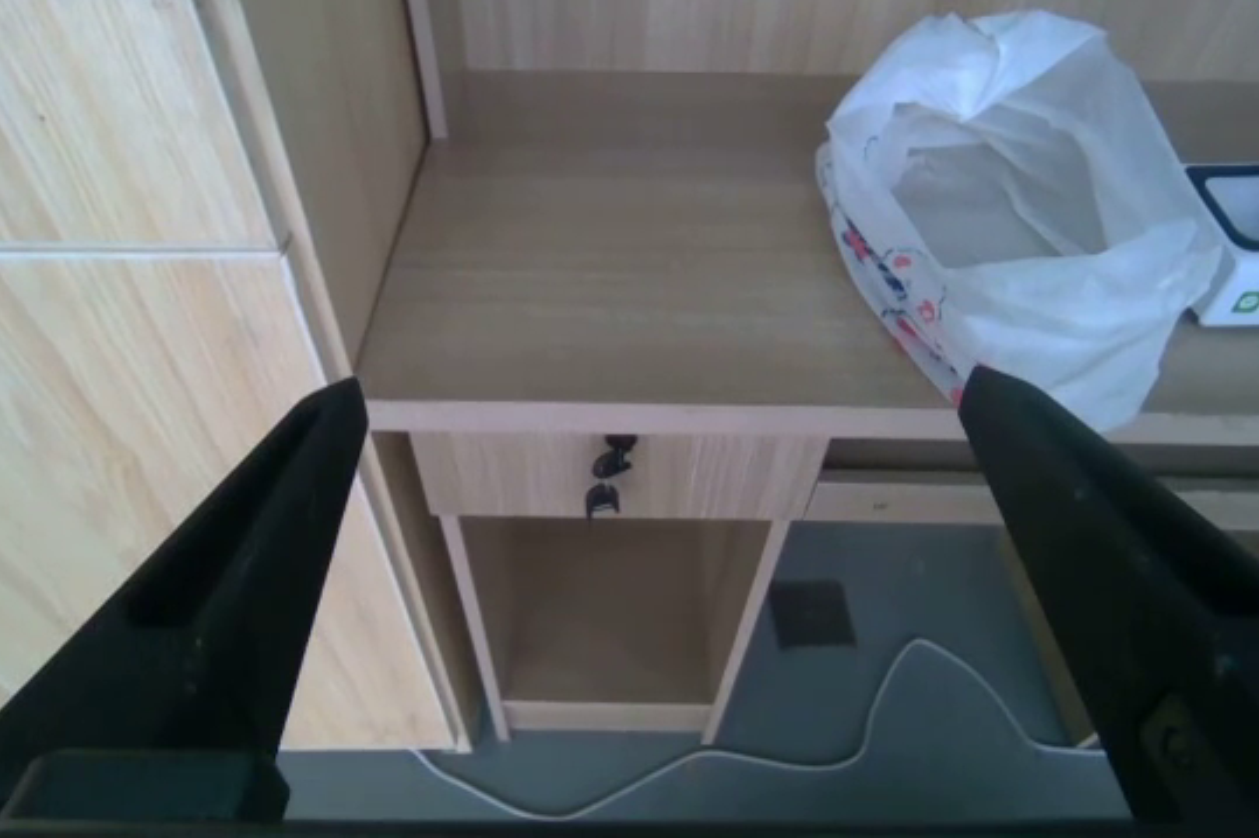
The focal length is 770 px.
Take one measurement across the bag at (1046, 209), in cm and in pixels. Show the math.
Actual size ~ 22.1 cm
Edge pixels: (868, 302), (1169, 147)
Size in the image = sqrt((1169 - 868)**2 + (302 - 147)**2) = 339 px
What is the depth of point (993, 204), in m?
0.63
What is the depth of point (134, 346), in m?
0.46
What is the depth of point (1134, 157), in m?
0.53
